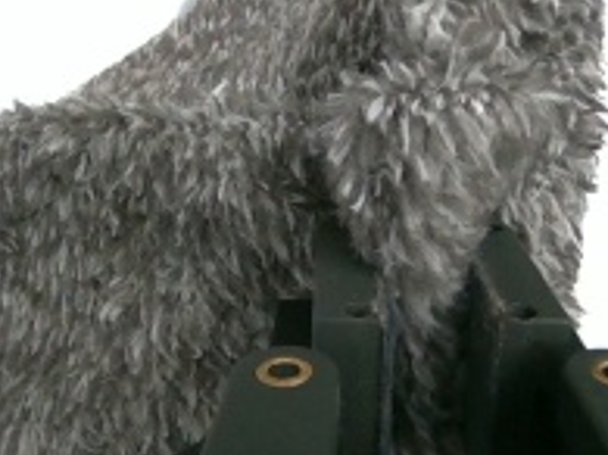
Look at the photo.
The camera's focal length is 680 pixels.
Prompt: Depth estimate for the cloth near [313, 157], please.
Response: 9.6 centimetres

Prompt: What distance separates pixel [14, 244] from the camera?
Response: 11.2 centimetres

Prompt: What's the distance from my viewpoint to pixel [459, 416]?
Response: 8.9 centimetres

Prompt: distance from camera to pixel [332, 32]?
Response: 10.6 centimetres

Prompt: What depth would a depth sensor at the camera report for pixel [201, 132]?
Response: 10.1 centimetres

